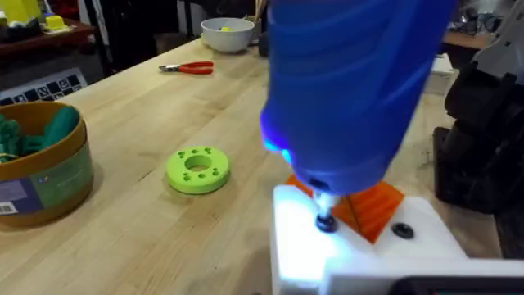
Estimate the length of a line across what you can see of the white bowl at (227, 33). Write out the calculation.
True size ~ 14.2 cm
Edges: (201, 35), (252, 35)
Apparent size = 252 - 201 = 51 px
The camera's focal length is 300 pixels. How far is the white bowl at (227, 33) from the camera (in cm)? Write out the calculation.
Depth = focal length * true size / apparent size = 300 * 14.2 / 51 = 83.5 cm
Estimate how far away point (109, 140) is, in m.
0.495
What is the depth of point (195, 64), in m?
0.761
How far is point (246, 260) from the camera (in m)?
0.323
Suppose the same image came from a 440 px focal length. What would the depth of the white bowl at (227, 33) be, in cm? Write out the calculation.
Depth = focal length * true size / apparent size = 440 * 14.2 / 51 = 122.5 cm
